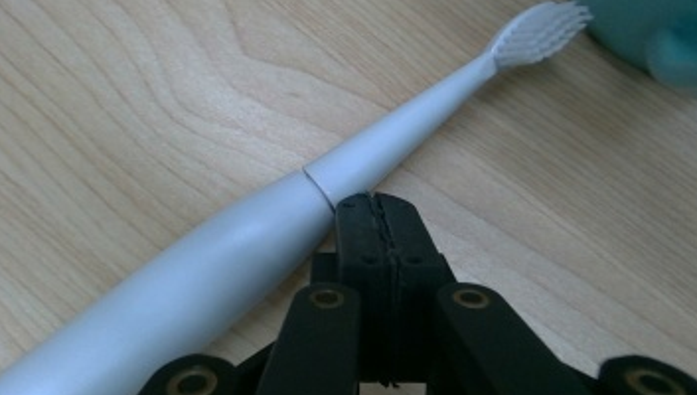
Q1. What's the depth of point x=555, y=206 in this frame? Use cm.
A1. 12

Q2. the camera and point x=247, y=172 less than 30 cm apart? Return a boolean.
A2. true

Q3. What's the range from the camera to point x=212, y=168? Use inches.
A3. 5

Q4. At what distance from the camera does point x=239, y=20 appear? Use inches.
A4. 5

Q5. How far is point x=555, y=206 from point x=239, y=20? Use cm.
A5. 11

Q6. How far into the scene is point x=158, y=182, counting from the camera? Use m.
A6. 0.12

